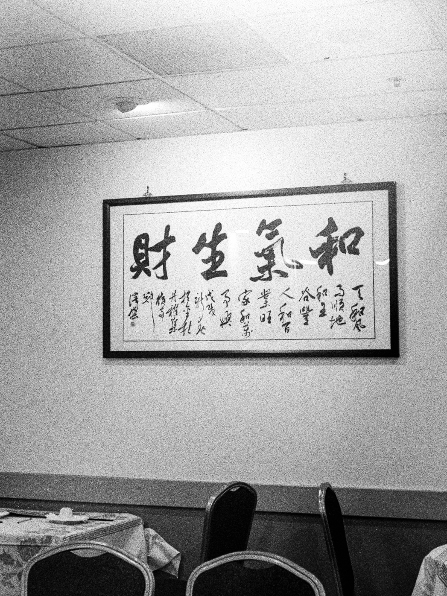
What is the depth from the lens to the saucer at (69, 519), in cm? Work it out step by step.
Opposite edges: (45, 517), (88, 519)
Physical size parallel to the image plane ≈ 21.8 cm
Apparent size = √((88 - 45)² + (519 - 517)²) = 43 px
Focal length ≈ 920 px
Distance from the camera = focal length × physical size / apparent size = 920 × 21.8 / 43 = 466.4 cm
